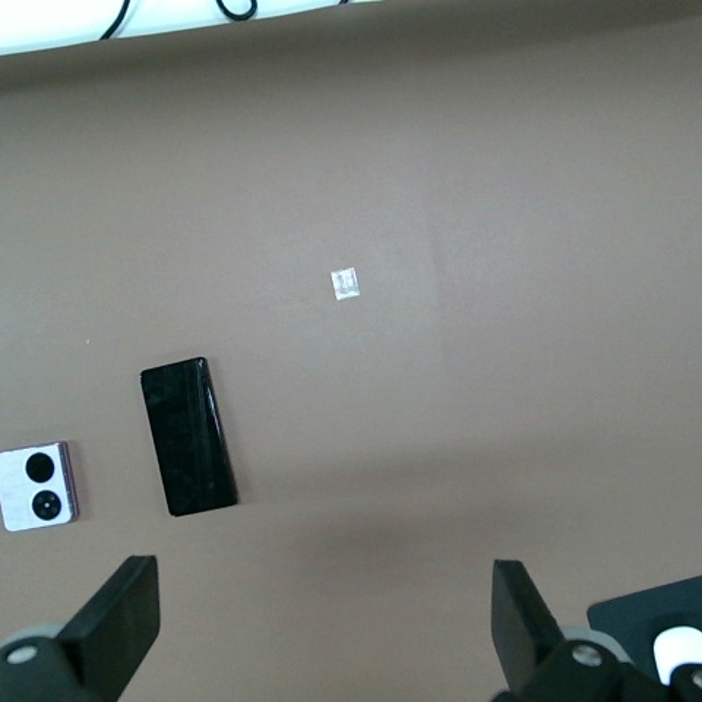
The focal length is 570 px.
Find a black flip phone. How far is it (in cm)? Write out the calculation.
Location: (198, 476)
Edge pixels: (171, 365), (205, 510)
Size in pixels = √((205 − 171)² + (510 − 365)²) = 149 px
Real size ≈ 15.5 cm
Depth = focal length × real size / size in pixels = 570 × 15.5 / 149 = 59.3 cm
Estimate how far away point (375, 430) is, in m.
0.58
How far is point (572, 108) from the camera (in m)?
0.56
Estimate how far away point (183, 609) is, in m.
0.60
